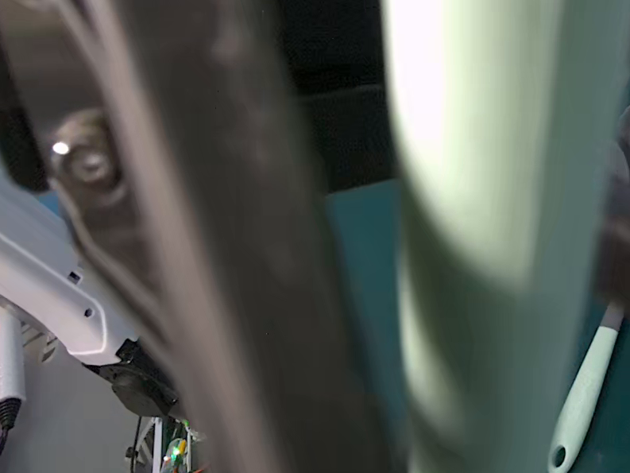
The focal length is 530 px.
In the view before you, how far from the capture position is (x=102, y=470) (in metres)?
0.636

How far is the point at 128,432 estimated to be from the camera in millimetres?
652

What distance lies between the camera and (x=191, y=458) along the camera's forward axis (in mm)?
566

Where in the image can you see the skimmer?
(500, 118)

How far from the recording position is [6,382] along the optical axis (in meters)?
0.788

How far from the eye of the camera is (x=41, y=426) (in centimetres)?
74.2

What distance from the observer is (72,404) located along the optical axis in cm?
74.0

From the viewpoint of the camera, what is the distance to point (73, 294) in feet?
1.463

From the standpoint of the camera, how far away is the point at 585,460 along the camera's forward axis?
1.191ft

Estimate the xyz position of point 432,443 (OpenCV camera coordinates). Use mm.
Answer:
(13, 20, 57)
